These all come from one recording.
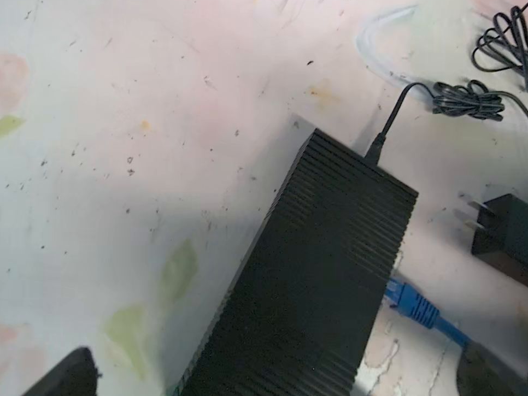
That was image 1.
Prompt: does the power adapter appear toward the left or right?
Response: right

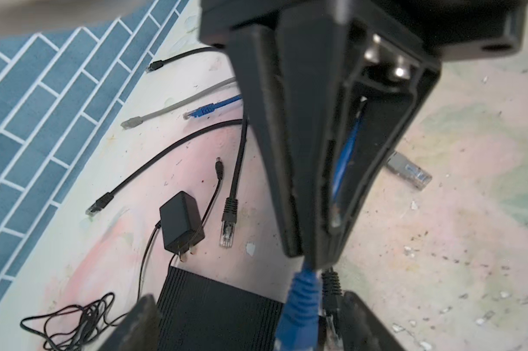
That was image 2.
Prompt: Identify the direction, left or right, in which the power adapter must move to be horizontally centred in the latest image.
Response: right

